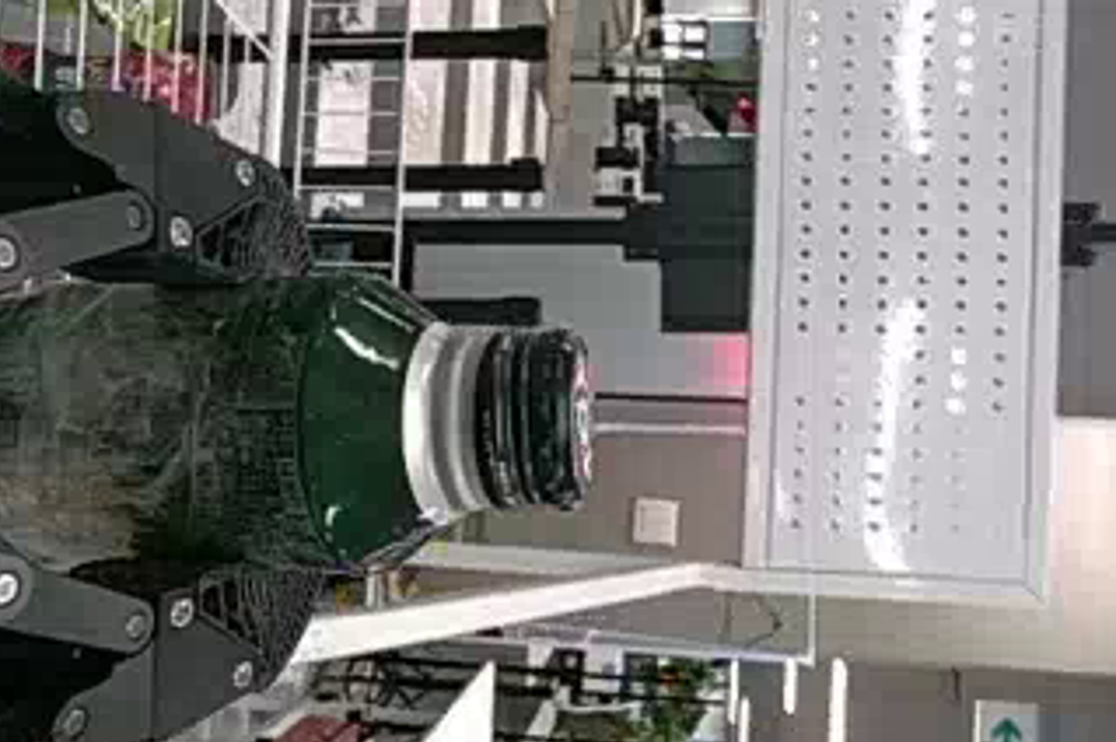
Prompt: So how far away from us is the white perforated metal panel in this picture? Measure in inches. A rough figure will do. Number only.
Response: 19

